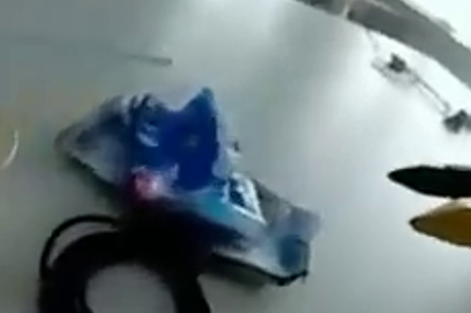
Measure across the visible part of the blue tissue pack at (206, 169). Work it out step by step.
Actual span ≈ 20.5 cm
Endpoints: (106, 104), (311, 238)
Apparent span = √((311 − 106)² + (238 − 104)²) = 245 px
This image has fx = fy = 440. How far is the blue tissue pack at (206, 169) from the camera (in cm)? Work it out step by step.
Depth = focal length × actual span / apparent span = 440 × 20.5 / 245 = 36.8 cm
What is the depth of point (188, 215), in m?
0.29
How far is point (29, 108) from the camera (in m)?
0.35
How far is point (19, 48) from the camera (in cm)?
42.0
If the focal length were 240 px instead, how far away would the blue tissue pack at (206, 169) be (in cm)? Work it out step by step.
Depth = focal length × actual span / apparent span = 240 × 20.5 / 245 = 20.1 cm
